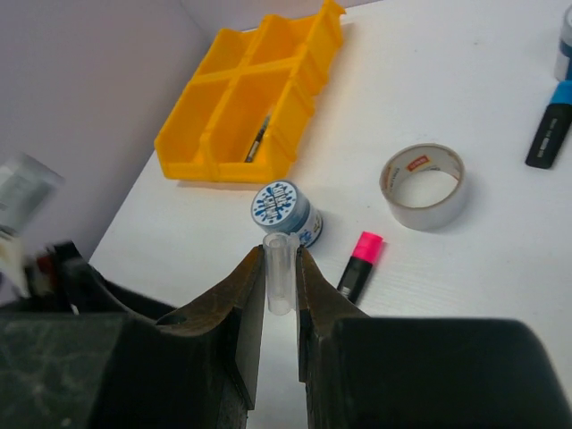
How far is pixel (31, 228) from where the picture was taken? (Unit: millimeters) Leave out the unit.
602

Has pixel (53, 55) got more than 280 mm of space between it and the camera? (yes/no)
yes

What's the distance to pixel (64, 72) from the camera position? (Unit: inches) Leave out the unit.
24.3

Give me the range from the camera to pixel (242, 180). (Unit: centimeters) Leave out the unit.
52.4

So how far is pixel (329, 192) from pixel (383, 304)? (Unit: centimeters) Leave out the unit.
16.6

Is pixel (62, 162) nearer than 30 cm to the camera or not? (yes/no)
no

